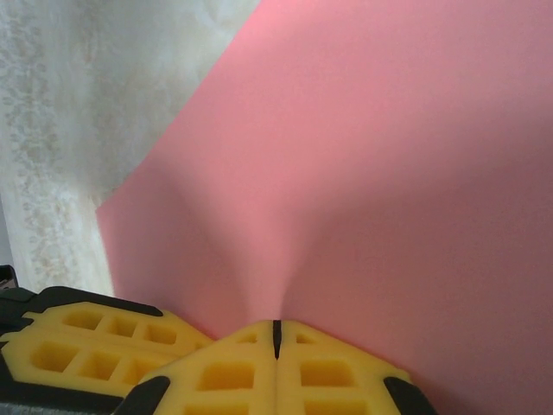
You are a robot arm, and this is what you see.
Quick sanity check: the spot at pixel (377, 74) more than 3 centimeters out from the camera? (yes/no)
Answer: Yes
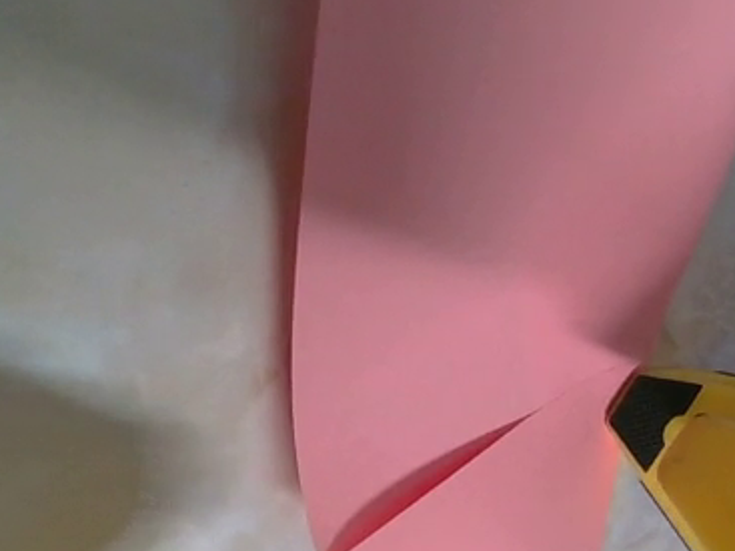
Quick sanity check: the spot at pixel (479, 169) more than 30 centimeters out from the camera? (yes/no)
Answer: No
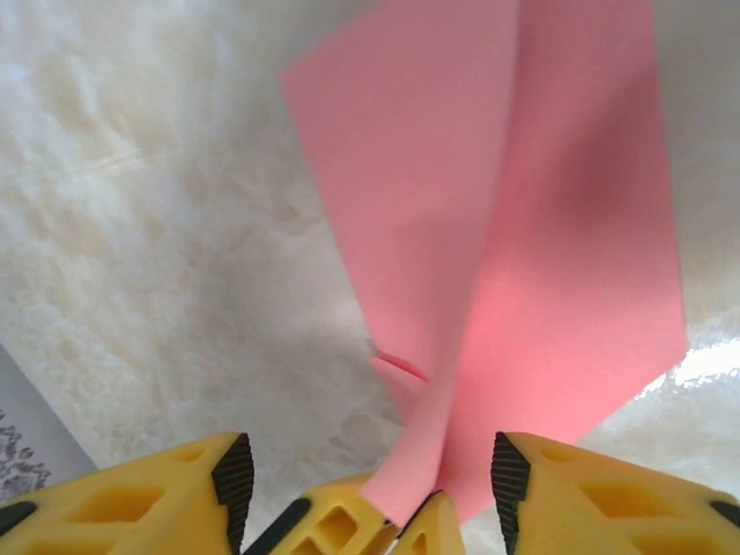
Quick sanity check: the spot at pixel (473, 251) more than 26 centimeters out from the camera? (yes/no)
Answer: No
